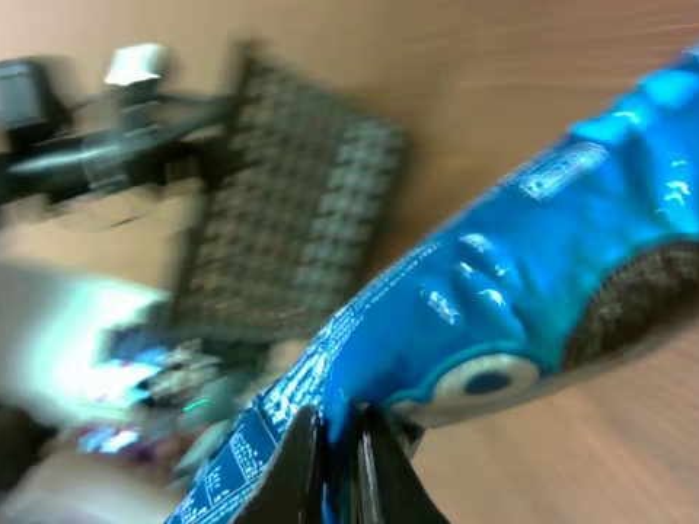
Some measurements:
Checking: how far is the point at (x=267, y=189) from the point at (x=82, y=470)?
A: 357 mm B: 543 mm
A
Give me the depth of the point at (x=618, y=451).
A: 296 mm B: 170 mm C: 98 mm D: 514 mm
A
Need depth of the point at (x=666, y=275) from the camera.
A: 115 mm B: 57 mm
A
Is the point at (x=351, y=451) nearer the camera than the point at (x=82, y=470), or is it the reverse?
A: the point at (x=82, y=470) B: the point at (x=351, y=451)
B
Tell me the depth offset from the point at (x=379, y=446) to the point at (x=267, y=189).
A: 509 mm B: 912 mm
A
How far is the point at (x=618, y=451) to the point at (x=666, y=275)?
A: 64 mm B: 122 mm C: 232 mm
C
